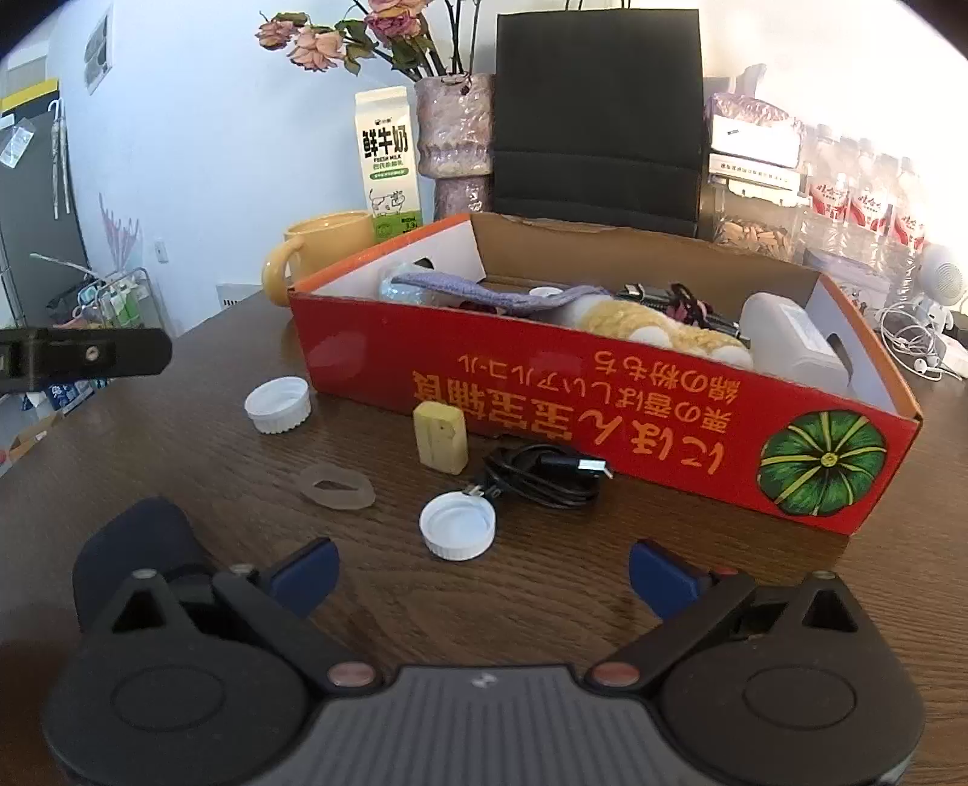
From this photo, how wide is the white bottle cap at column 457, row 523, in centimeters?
Around 3.0 centimeters
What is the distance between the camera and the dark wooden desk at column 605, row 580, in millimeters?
Around 162 millimeters
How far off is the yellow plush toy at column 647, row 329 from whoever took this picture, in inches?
Around 7.5 inches
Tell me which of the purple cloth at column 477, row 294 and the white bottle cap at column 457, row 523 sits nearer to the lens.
The white bottle cap
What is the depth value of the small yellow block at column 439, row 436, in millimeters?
Around 204 millimeters
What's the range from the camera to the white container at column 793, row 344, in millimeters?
Around 179 millimeters
